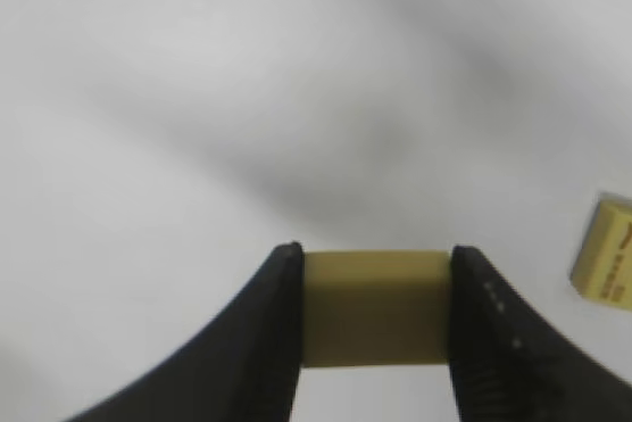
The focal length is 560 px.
Ignore everything else; how wide is the yellow eraser at (375,309)? (Unit: inches)
Answer:
1.1 inches
checking depth order, the yellow eraser at (375,309) or the loose eraser at (620,251) nearer the camera?
Answer:
the yellow eraser
